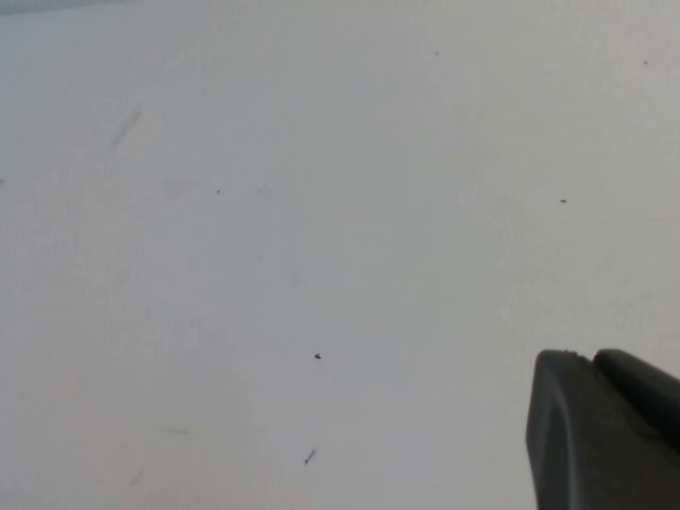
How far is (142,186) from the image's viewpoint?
396 millimetres

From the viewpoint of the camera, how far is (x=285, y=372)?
303mm

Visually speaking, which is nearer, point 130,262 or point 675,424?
point 675,424

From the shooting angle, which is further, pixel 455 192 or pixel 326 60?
pixel 326 60

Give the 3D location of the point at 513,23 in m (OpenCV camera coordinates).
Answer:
(0.131, -0.182, 0.481)

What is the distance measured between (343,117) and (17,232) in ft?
0.694

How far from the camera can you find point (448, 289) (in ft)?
1.067

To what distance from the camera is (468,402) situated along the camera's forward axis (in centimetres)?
28.5

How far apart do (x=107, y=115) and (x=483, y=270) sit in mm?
280

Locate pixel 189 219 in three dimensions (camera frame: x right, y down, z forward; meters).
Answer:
(-0.085, -0.029, 0.373)

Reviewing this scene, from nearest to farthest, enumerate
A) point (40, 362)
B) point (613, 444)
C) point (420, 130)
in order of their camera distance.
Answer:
point (613, 444), point (40, 362), point (420, 130)

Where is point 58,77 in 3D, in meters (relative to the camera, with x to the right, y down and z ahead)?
(-0.205, -0.142, 0.481)

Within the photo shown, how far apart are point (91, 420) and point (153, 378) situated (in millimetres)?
32

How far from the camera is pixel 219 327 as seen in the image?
1.056 ft

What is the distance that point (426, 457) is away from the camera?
0.270 m

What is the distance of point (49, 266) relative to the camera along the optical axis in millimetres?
361

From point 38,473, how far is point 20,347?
0.073m

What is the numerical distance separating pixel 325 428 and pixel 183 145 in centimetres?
22.3

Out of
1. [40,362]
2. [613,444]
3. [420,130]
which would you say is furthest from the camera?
[420,130]

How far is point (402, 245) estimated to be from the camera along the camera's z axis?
0.346 meters

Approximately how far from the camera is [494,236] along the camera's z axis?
34.6 centimetres

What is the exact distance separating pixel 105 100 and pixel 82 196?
0.319 feet

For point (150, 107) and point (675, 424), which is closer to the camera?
point (675, 424)
